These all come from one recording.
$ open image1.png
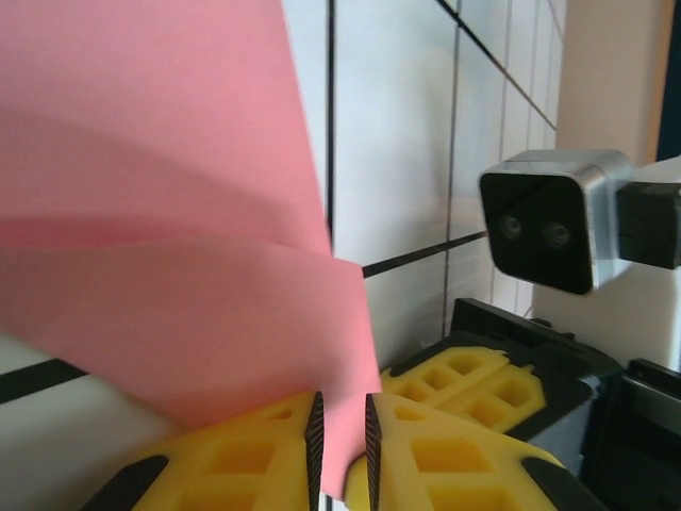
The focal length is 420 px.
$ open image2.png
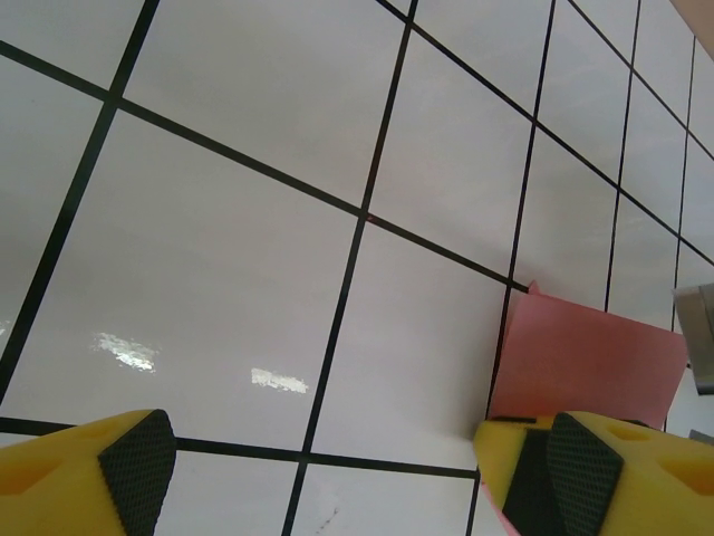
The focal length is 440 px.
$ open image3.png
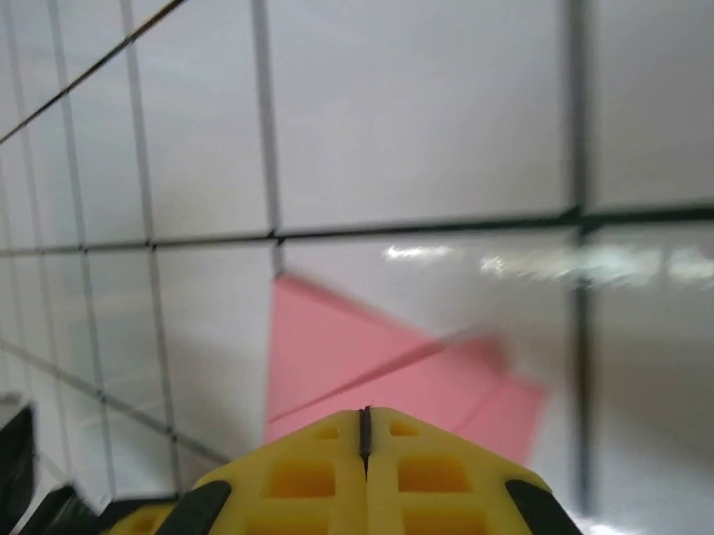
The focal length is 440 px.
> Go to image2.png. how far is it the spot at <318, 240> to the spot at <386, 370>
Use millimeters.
approximately 64 mm
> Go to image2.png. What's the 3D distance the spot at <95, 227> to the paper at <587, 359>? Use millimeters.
approximately 228 mm
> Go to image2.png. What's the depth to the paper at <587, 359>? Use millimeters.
approximately 226 mm
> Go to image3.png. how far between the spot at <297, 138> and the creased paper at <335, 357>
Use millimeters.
approximately 73 mm
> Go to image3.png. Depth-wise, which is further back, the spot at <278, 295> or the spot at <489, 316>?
the spot at <278, 295>
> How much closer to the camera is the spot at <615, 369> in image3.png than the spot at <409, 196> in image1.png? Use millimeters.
66 mm
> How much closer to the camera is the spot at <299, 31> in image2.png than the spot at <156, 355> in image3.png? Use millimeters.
55 mm
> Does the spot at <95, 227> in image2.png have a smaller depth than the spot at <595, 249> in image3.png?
nope
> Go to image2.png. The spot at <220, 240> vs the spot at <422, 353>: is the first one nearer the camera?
yep
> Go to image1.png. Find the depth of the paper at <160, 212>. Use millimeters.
approximately 70 mm
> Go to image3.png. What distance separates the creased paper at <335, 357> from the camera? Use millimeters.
approximately 145 mm
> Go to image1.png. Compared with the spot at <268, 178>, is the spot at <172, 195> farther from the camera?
nope
